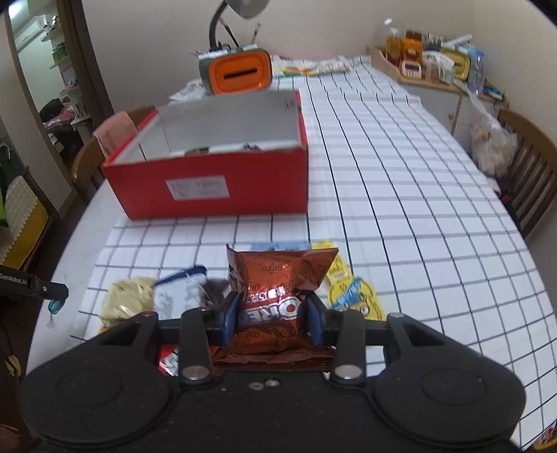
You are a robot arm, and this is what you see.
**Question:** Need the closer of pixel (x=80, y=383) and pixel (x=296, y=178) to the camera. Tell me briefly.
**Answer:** Pixel (x=80, y=383) is nearer.

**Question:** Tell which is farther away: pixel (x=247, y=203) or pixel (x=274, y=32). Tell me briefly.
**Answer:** pixel (x=274, y=32)

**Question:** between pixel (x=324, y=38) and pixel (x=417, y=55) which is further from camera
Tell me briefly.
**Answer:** Pixel (x=324, y=38) is deeper.

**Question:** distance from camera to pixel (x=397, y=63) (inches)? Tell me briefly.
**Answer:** Roughly 28.9 inches.

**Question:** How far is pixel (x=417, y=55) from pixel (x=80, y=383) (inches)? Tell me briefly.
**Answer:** Just about 44.2 inches.

